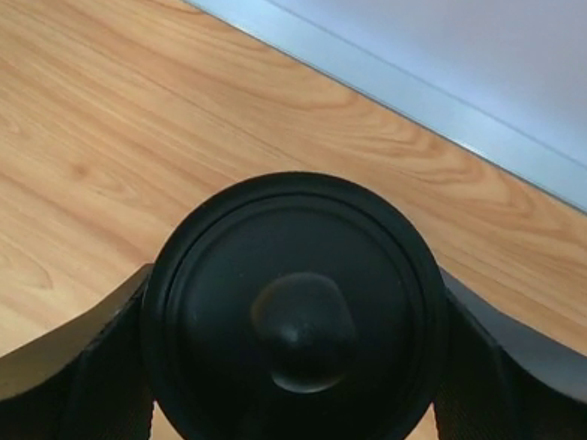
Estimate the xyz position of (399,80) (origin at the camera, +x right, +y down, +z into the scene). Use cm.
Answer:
(5.2, -7.0, 28.5)

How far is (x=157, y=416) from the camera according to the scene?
0.837ft

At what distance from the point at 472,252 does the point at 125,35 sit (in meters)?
0.20

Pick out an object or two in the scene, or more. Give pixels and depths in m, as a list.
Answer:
- black-lidded jar (298,325): 0.103 m

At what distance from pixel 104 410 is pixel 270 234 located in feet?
0.14

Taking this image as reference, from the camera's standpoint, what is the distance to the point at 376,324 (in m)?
0.11

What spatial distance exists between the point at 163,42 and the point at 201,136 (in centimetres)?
5.1

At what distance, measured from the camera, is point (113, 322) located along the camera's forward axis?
0.10m

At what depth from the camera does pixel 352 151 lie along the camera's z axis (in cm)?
27.7

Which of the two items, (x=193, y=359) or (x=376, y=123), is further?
(x=376, y=123)

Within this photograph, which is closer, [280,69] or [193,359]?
[193,359]

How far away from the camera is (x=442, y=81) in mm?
278

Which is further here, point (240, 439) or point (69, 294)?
point (69, 294)

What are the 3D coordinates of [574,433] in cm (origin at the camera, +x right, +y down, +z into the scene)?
(3.2, 2.4, 6.6)

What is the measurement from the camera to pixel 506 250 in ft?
0.90

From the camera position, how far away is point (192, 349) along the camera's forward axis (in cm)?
11.1

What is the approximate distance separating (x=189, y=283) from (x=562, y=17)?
17.6 centimetres

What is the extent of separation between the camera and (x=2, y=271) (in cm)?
26.3
